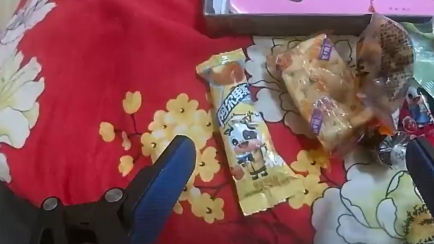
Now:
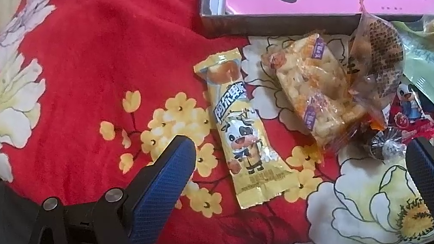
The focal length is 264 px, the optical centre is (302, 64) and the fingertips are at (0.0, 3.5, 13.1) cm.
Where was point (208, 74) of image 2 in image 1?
[211, 75]
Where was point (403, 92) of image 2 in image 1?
[412, 95]
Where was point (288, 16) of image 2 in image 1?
[295, 16]
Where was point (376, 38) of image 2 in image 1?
[386, 40]
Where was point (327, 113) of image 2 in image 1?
[334, 116]
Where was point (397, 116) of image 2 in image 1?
[405, 120]
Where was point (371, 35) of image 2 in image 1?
[381, 36]
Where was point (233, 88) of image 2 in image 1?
[236, 90]
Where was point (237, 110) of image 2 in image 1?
[240, 112]
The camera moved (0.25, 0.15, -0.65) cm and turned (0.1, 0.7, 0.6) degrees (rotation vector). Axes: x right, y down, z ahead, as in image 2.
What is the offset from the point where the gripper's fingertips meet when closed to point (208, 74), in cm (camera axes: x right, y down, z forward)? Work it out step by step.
Match in image 1: (211, 75)
Lens distortion: small
Corrected for the turn = (211, 75) rotated by (-0.1, -0.7, -0.6) degrees = (207, 76)
Disparity in y = 76 - 74 = 2 px, too small to triangulate
Estimated depth ≈ 18.8 cm
Right of the camera ≈ -7.1 cm
Down from the camera ≈ 0.8 cm
From the fingertips = (right, down, depth) - fingertips = (-7.1, 0.8, 18.8) - (0.0, 3.5, 13.1) = (-7.1, -2.7, 5.7) cm
Between the fingers? no
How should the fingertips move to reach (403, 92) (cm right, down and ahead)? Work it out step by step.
Match in image 1: (412, 95)
Lens distortion: small
Corrected for the turn = (412, 95) rotated by (-0.1, -0.7, -0.6) degrees = (409, 94)
Disparity in x = 409 - 403 = 6 px, too small to triangulate
Estimated depth ≈ 19.7 cm
Right of the camera ≈ 7.9 cm
Down from the camera ≈ 2.2 cm
From the fingertips = (right, down, depth) - fingertips = (7.9, 2.2, 19.7) - (0.0, 3.5, 13.1) = (7.9, -1.3, 6.6) cm
Between the fingers? no
